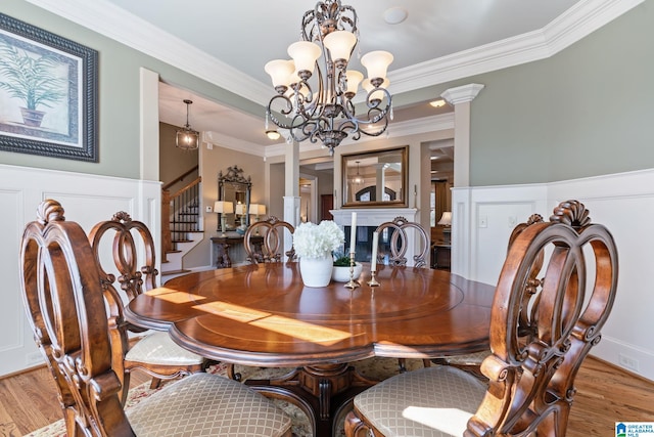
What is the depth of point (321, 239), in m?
1.373
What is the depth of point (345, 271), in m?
1.577
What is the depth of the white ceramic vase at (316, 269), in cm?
144.7
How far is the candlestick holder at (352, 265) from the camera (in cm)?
149.2
